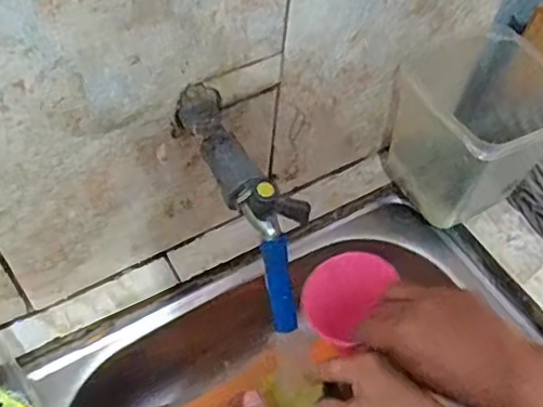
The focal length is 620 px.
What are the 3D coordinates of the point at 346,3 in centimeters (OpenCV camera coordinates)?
(5.8, -15.4, 47.9)

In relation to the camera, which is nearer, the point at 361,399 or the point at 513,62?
the point at 361,399

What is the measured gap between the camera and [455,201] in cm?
62.2

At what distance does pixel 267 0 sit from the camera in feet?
1.406

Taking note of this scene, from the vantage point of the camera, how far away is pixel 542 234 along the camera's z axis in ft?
2.137

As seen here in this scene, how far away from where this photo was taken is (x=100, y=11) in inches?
14.12

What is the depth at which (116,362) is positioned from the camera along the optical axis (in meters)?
0.683

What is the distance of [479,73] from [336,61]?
195mm

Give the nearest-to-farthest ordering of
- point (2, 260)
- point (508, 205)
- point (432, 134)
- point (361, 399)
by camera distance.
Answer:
point (361, 399) < point (2, 260) < point (432, 134) < point (508, 205)

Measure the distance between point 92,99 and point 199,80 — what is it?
0.271 ft

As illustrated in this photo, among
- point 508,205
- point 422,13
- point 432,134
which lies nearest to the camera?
point 422,13

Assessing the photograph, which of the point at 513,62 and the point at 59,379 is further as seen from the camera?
the point at 513,62

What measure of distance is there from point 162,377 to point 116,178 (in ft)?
1.002

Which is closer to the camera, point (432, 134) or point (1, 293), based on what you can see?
point (1, 293)

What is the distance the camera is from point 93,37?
1.212 feet

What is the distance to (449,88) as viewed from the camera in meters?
0.634

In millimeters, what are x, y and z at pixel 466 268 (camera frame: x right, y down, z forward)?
(204, 69, 652)

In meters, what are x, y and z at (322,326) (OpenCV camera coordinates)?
(0.040, 0.097, 0.490)

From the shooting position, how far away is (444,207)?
2.059ft

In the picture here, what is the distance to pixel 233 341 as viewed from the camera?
27.99 inches

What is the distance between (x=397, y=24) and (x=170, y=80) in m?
0.215

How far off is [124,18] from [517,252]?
18.21 inches

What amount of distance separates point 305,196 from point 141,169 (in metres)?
0.218
